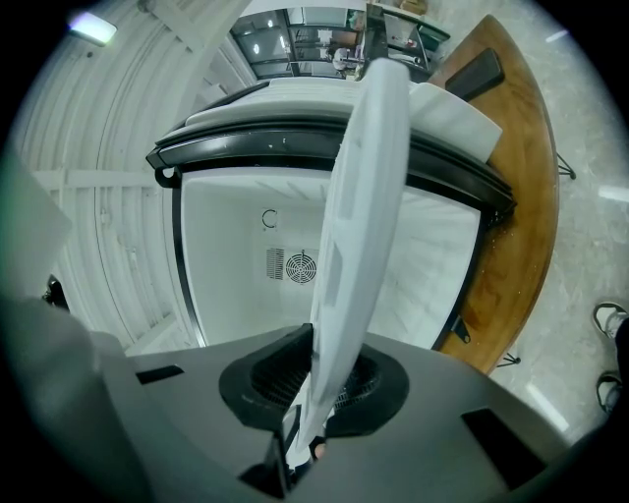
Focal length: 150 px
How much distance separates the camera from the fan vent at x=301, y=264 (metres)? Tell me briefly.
0.379 m or so.
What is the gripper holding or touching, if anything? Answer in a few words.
A long white panel
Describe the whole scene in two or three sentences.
A wide, round fisheye view looks down into an open white container with a dark rim and vents inside, with a white panel standing upright in front of it. A brown table with a curved-looking edge is on the right, over a pale floor where someone's shoes can be seen. Dark-framed glass and assorted items are in the background at the top.
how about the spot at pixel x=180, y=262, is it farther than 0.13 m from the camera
Yes
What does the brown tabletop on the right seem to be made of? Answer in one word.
Wood
